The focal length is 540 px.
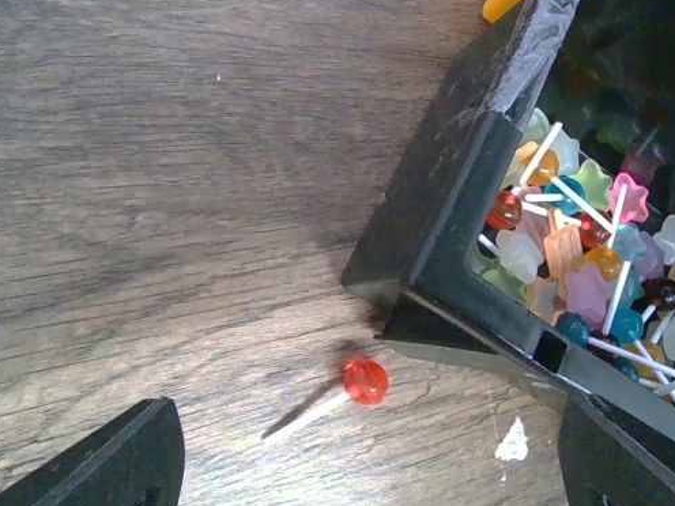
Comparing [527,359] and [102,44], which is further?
[102,44]

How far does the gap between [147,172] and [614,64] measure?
0.504 feet

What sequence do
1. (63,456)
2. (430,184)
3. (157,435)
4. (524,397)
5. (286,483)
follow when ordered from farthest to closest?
1. (524,397)
2. (286,483)
3. (430,184)
4. (157,435)
5. (63,456)

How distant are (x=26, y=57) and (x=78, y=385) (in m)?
0.094

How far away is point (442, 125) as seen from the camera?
0.162 metres

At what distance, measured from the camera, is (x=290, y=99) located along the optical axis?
0.178 meters

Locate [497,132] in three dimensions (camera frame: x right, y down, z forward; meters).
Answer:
(0.033, -0.025, 0.108)

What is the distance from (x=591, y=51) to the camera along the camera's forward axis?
0.168m

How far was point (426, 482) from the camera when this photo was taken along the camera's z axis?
182mm

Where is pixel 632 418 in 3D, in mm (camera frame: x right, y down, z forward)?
(44, 25, 78)

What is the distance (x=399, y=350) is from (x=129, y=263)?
0.086 metres

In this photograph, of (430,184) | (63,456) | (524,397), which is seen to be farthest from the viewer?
(524,397)

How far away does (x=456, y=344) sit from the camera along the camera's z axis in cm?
12.6

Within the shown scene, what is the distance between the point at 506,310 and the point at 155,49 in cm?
13.2

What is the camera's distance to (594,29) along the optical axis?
160mm

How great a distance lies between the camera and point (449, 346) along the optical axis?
0.129 metres

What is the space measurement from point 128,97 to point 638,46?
158 millimetres

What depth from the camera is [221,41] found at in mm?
173

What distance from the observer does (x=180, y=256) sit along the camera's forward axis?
16.3 cm

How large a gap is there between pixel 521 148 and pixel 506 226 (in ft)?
0.098

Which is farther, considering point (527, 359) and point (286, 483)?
point (286, 483)

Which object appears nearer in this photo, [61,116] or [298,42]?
[61,116]

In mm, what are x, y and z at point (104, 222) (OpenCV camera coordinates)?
(-67, -9, 157)
